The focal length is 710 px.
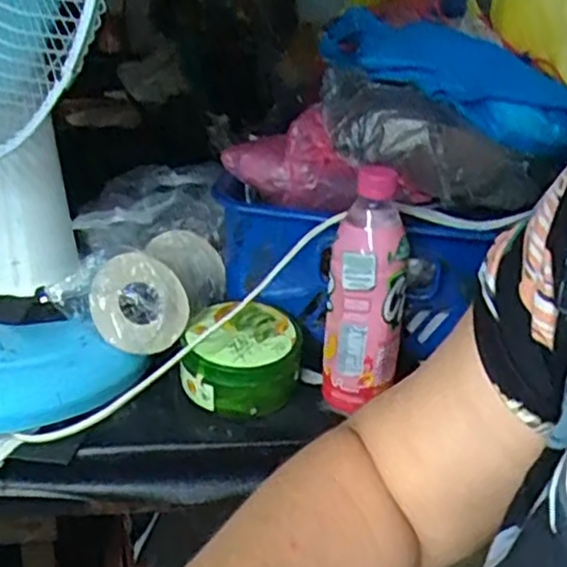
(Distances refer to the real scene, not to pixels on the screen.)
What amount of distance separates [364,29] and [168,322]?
33.9 cm

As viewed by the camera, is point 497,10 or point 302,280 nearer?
point 302,280

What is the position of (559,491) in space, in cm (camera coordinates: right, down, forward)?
(8.6, 6.5, 22.1)

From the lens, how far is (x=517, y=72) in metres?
0.62

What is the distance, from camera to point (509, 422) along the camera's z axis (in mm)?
283

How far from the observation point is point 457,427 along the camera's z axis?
30.5 cm

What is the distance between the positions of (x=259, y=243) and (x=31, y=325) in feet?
0.68

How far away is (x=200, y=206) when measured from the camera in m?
0.69

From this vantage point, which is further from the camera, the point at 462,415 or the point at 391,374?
the point at 391,374

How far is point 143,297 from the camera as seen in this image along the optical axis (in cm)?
59.6

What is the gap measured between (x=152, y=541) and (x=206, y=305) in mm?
351

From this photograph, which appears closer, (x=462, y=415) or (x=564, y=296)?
(x=564, y=296)

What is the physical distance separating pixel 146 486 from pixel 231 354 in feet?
0.40

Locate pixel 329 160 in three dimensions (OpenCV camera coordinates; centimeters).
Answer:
(4.1, -11.1, 64.3)

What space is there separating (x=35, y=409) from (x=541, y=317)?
42.4 cm

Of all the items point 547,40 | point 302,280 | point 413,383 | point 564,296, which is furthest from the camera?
point 547,40

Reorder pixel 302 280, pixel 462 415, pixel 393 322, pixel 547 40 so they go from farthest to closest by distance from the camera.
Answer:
pixel 547 40 → pixel 302 280 → pixel 393 322 → pixel 462 415

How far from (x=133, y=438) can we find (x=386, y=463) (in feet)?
0.96

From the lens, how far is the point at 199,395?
603mm

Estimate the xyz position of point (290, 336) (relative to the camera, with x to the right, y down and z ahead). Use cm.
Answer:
(0.6, 4.6, 61.6)

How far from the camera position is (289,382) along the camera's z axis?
61.4 centimetres

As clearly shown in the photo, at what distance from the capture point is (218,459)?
577 millimetres

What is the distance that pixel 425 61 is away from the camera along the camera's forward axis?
23.48 inches
